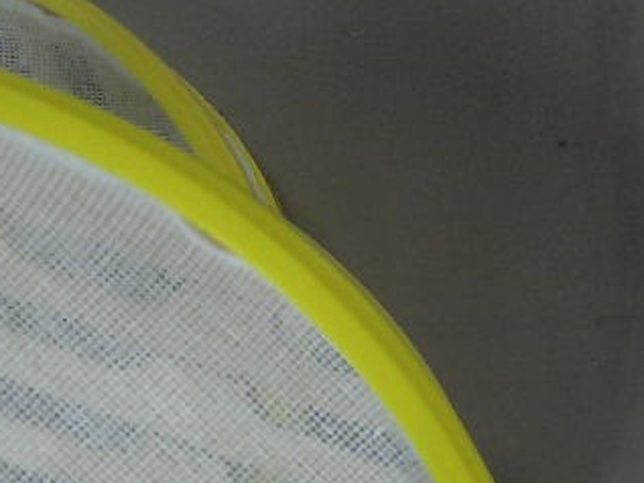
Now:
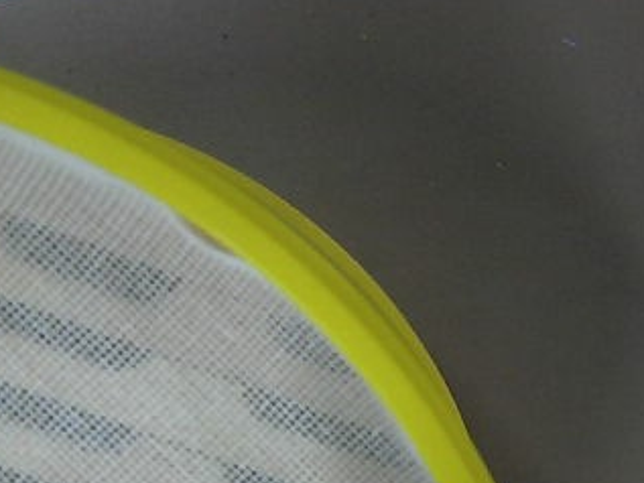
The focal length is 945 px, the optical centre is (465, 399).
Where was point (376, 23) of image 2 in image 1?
out of view
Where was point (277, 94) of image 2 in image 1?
out of view
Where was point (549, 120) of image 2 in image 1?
out of view
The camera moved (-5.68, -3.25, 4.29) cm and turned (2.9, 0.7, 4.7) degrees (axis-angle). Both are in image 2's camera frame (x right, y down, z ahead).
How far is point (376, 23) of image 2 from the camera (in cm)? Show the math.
In image 1: out of view, so can't triangulate
Estimated depth: about 25.7 cm
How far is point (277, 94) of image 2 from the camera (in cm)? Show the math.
In image 1: out of view, so can't triangulate
Estimated depth: about 25.6 cm
